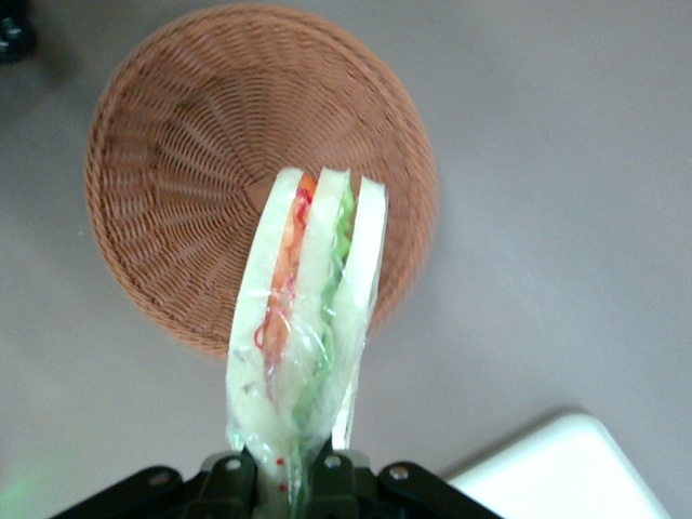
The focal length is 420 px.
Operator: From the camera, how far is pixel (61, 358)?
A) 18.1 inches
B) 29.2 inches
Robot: A)
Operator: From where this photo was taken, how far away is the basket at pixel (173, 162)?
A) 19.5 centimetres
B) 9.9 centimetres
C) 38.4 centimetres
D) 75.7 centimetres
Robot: C)
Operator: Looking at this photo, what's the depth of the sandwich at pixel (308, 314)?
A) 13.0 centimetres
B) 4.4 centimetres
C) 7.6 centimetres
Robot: A)
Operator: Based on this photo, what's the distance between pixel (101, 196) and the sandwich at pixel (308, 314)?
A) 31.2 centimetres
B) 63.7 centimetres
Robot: A)
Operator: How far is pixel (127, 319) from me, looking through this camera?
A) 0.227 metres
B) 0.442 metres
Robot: B)
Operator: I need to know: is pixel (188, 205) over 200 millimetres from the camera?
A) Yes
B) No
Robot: A)
